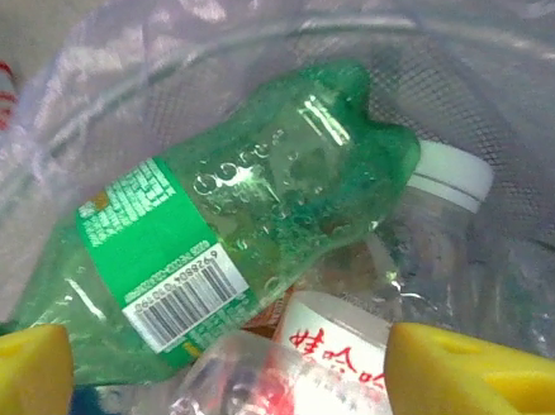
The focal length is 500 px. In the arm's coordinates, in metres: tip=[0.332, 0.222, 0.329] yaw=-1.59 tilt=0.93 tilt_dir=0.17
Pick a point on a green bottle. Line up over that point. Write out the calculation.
Green bottle: pixel (197, 239)
Where the gripper would land: (280, 370)
Gap right in the image ~ -0.016 m
Gap up in the image ~ 0.031 m
Image right, in the arm's axes = (cos(yaw), sin(yaw)) = (cos(-1.59), sin(-1.59)) = (-0.019, -1.000)
Image up, in the arm's axes = (-sin(yaw), cos(yaw)) = (1.000, -0.019)
Move = gap right * image right + gap up * image up = -0.016 * (-0.019, -1.000) + 0.031 * (1.000, -0.019) = (0.031, 0.015) m
Goal = tip + move = (0.332, 0.222) + (0.031, 0.015) = (0.363, 0.237) m
Distance to move = sqrt(0.031**2 + 0.015**2) = 0.034 m
Lined up to begin with (within 0.02 m)? 0.034 >= 0.02, so no
